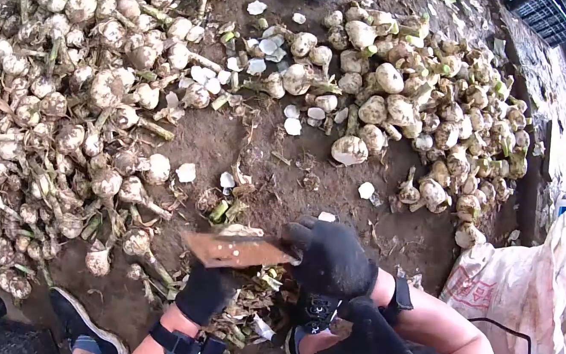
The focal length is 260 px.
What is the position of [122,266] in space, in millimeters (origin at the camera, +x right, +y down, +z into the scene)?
(-339, 187, 459)

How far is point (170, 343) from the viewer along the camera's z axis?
25.0 centimetres

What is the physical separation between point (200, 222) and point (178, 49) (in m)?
0.334

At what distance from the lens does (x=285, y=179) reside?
485mm

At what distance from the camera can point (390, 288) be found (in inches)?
10.86

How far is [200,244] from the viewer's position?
0.217m

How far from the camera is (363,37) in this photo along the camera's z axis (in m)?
0.424

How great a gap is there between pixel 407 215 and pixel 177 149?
0.490 meters

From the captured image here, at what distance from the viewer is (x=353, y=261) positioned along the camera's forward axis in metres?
0.278

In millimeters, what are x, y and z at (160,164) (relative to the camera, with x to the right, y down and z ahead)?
(-216, -25, 429)

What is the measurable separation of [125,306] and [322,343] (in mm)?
419

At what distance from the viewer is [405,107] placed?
16.47 inches

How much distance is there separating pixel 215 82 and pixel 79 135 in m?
0.273

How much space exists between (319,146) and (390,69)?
0.200 metres

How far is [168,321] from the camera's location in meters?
0.267

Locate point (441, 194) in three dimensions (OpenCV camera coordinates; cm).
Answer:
(31.4, 2.7, 45.2)

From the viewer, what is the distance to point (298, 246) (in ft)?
0.907

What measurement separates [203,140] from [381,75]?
0.343 m
